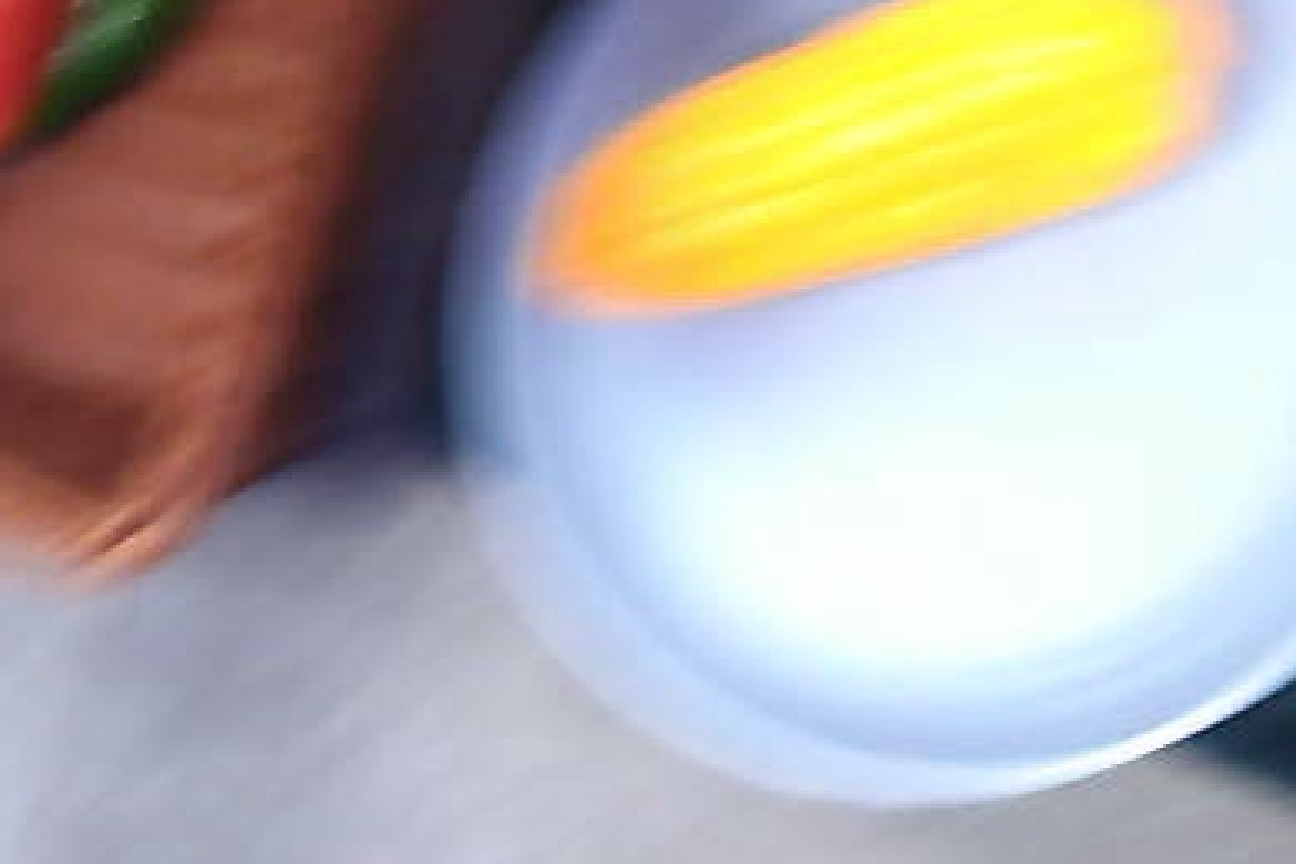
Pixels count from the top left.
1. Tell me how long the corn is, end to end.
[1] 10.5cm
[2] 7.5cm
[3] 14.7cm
3
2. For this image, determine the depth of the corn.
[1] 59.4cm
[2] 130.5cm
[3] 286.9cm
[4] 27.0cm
4
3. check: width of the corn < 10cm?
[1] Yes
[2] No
1
